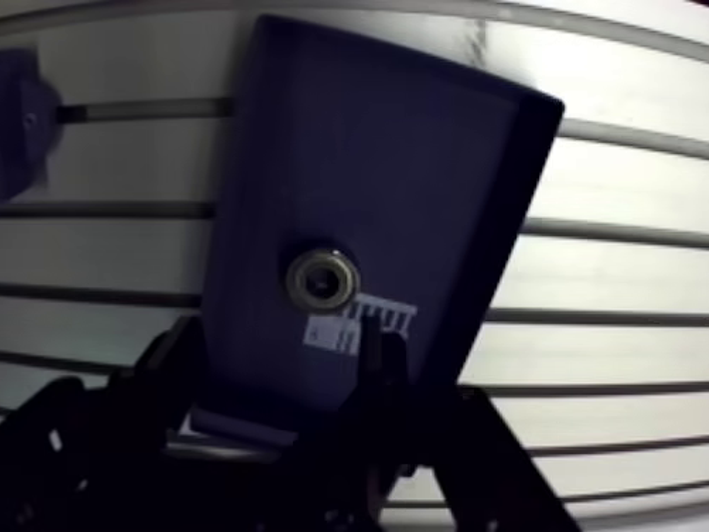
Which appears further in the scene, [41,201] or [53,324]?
[53,324]

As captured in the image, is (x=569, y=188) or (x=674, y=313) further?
(x=674, y=313)

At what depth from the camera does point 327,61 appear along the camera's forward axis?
0.220 meters

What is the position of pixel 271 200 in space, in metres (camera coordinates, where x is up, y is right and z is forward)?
(0.030, -0.038, 0.245)

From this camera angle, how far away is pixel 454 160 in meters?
0.234

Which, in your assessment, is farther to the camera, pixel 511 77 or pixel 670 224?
pixel 670 224

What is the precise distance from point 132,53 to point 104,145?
0.047 m

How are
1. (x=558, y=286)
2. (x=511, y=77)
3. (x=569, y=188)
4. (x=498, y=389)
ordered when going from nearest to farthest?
(x=511, y=77)
(x=569, y=188)
(x=558, y=286)
(x=498, y=389)

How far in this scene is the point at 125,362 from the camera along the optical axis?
0.294 m

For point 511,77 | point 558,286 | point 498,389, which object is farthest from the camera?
point 498,389

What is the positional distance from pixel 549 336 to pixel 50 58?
29.7cm

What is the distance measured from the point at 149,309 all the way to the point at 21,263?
84mm

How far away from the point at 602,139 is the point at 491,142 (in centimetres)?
6.0

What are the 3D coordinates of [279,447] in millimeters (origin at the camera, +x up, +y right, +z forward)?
(-97, -41, 278)

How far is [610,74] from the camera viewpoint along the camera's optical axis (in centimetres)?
22.0

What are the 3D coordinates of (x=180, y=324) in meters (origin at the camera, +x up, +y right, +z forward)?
(-0.018, -0.054, 0.162)

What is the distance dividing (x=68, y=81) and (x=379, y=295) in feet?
0.617

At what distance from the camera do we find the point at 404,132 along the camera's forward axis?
231 millimetres

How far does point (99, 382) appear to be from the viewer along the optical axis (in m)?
0.302

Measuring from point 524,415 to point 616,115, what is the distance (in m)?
0.179

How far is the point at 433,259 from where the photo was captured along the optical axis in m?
0.254

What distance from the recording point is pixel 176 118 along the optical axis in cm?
23.7

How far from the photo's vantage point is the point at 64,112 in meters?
0.240
